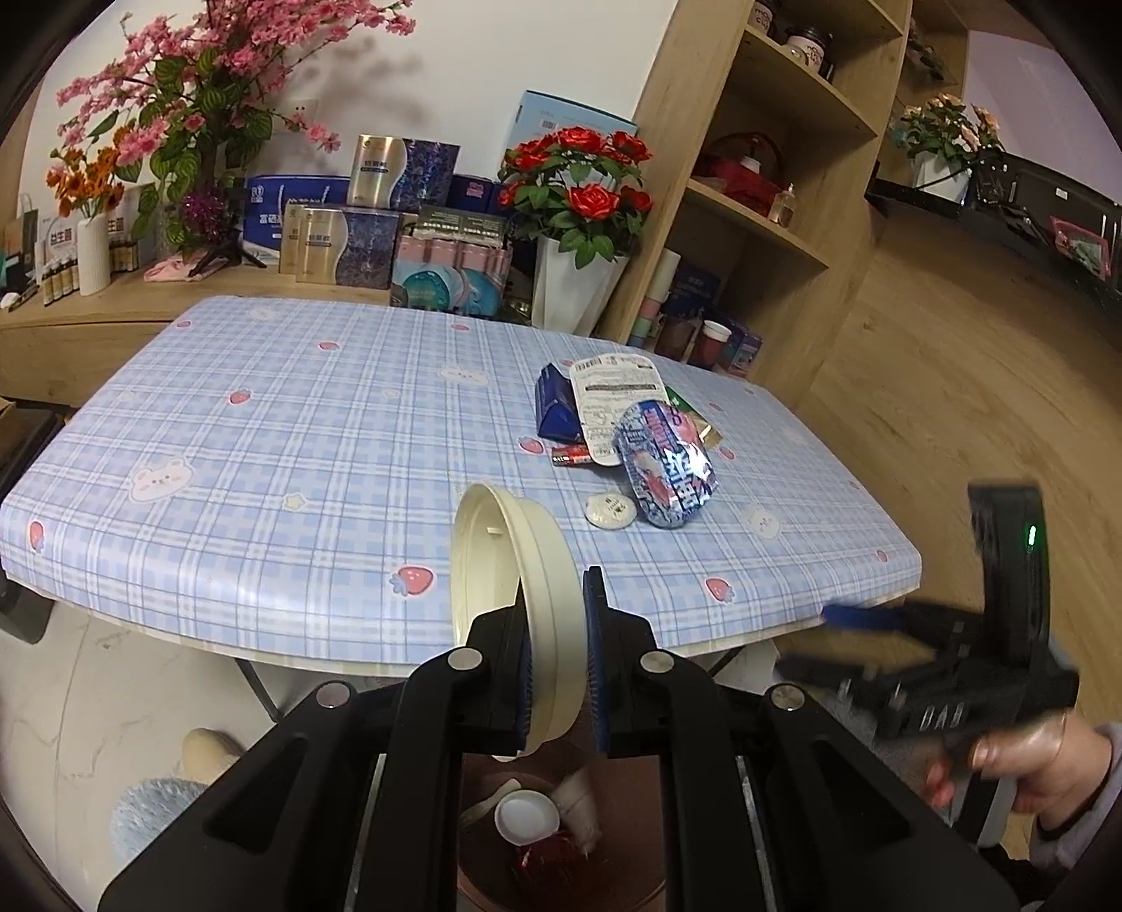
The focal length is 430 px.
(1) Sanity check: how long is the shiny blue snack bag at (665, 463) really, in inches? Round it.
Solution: 5 in
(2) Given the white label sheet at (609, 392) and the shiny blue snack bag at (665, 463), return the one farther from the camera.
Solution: The white label sheet
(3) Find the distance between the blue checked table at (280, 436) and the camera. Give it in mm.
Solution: 341 mm
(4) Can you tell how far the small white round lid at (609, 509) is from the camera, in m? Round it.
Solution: 0.38 m
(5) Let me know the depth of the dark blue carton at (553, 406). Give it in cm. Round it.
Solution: 44 cm
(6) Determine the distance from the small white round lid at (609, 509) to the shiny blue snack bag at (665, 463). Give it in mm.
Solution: 77 mm
